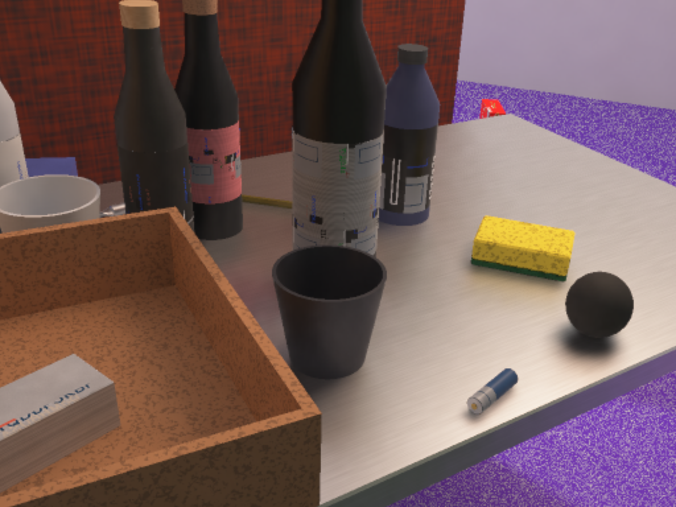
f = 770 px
The battery at (491, 391) sits 56 cm from the camera.
The estimated depth of the spot at pixel (544, 181) from the camera is 95 cm.
The distance between the lens and the spot at pixel (215, 357) is 61 cm.
From the spot at pixel (222, 367) to the battery at (491, 391) it is 21 cm.
